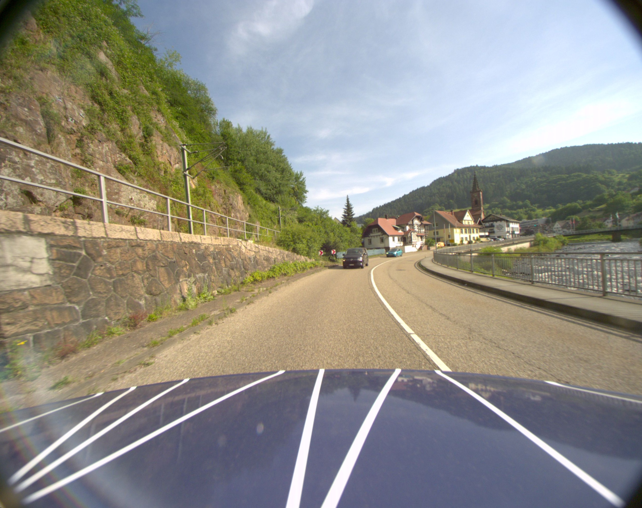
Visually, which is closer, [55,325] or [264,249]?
[55,325]

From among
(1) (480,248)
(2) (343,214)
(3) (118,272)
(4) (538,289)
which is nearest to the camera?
(3) (118,272)

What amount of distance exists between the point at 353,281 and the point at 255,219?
24540mm

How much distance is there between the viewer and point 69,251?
382 cm

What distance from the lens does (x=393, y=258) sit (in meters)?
35.9

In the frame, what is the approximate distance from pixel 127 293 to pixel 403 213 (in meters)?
68.8

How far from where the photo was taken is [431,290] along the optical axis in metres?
9.99

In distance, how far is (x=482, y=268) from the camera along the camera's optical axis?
39.5 ft

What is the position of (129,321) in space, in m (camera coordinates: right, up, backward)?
(-3.74, -1.26, -4.37)

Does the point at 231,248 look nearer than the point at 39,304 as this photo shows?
No

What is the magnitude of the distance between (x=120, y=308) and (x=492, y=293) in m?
11.2

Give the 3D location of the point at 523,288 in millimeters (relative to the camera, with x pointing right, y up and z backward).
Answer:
(7666, -1216, -8575)

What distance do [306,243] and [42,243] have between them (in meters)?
16.7

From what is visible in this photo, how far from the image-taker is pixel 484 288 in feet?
30.2

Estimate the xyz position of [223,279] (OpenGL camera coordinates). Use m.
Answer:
(-3.82, -0.90, -8.71)

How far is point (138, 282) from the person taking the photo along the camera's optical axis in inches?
198

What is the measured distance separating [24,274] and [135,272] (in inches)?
72.7

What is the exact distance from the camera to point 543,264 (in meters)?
7.87

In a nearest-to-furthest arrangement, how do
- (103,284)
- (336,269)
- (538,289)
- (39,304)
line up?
(39,304) < (103,284) < (538,289) < (336,269)

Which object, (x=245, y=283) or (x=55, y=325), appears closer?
(x=55, y=325)

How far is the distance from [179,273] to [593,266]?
11.8 m

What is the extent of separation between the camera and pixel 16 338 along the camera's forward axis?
2905 mm

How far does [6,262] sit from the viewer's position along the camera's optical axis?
9.86ft
